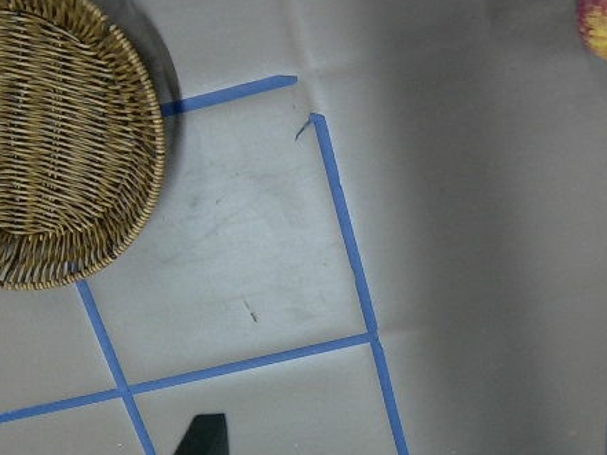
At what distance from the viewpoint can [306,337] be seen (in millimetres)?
572

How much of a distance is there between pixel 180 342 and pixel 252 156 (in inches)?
7.25

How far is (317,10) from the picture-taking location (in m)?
0.49

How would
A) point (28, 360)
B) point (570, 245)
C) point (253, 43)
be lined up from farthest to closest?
point (28, 360)
point (570, 245)
point (253, 43)

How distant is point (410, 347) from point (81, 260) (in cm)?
29.2

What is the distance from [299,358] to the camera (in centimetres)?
57.9

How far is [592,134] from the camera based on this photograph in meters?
0.51

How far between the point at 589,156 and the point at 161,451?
47.2 cm

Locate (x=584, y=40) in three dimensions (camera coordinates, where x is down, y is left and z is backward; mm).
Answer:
(-147, -220, -483)

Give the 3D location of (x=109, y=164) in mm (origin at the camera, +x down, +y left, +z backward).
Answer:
(-51, 156, -530)

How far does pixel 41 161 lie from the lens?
1.743 ft

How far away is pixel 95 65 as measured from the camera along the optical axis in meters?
0.51

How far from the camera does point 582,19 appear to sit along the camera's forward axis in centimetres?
44.6

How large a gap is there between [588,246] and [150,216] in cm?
37.4

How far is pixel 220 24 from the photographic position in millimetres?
494

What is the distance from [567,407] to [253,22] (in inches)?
17.46

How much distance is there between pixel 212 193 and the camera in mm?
536

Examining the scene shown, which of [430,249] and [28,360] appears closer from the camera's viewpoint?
[430,249]

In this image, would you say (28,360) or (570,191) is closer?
(570,191)

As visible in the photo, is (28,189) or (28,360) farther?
(28,360)

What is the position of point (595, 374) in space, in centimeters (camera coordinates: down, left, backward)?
(13.6, -26.9, -57.0)

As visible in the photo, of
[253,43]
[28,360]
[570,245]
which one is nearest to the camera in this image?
[253,43]

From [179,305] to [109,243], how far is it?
3.24 inches
